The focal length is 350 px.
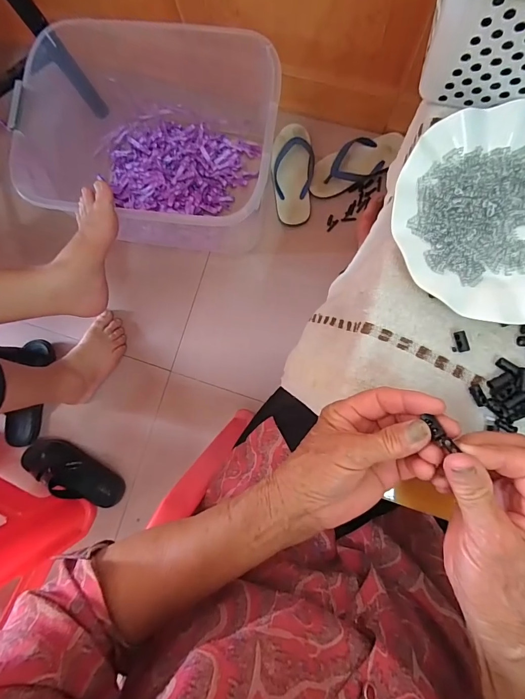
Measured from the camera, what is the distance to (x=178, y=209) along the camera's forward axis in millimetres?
820

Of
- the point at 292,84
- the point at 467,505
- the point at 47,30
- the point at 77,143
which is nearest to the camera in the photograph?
the point at 467,505

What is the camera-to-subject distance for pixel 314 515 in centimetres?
26.5

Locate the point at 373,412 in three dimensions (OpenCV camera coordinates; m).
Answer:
(0.086, 0.049, 0.272)

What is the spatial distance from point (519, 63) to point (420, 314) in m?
0.20

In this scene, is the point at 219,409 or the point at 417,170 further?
the point at 219,409

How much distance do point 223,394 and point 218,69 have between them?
742mm

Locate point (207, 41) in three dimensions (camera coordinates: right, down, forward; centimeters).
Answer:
(-11.6, -65.2, 74.4)

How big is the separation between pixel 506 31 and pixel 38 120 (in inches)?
35.42

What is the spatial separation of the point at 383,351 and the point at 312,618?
216 mm

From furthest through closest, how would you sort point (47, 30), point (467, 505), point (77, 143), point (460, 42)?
point (77, 143) > point (47, 30) > point (460, 42) > point (467, 505)

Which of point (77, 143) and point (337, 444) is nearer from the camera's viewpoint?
point (337, 444)

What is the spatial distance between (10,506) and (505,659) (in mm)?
829

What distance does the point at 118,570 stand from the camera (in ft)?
0.91

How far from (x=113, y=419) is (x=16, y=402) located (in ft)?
0.66

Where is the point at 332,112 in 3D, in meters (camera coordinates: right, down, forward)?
(0.160, -0.545, 0.810)

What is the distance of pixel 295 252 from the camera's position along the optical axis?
2.750 feet

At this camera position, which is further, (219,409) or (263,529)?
(219,409)

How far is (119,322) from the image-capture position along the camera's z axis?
840mm

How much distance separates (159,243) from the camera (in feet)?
2.75

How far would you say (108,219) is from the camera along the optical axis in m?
0.57

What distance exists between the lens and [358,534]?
36.5cm

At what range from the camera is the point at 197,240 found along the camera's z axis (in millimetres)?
825
